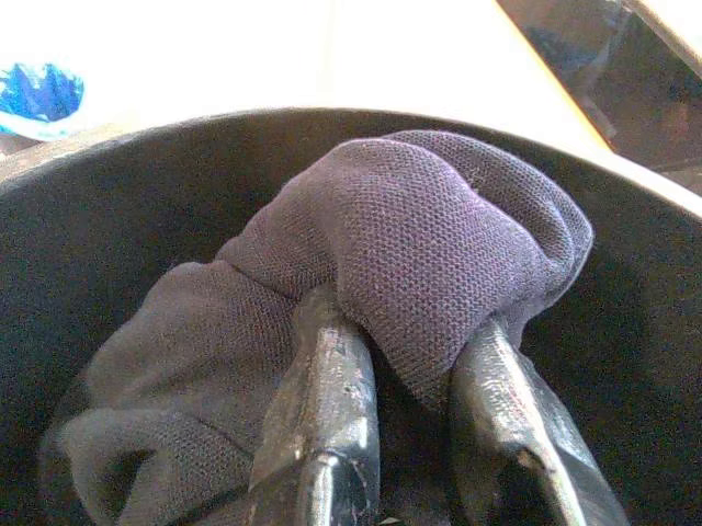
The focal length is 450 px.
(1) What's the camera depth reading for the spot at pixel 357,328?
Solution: I'd estimate 7.4 centimetres.
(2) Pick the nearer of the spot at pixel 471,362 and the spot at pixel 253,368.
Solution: Looks like the spot at pixel 471,362.
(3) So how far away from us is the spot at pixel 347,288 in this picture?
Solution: 7.3 centimetres, roughly.
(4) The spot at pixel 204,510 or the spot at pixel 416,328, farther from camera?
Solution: The spot at pixel 204,510 is more distant.
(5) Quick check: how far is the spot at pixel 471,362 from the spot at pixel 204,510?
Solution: My estimate is 6.3 centimetres.
